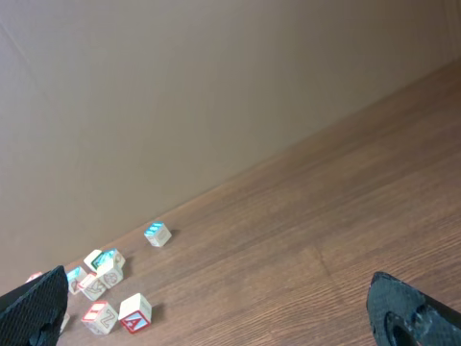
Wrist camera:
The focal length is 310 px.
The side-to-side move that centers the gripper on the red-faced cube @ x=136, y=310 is 3.9 inches left.
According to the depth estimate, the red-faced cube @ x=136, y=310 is 14.8 inches from the camera.
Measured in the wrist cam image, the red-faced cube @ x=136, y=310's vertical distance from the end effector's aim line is 9.4 inches down.
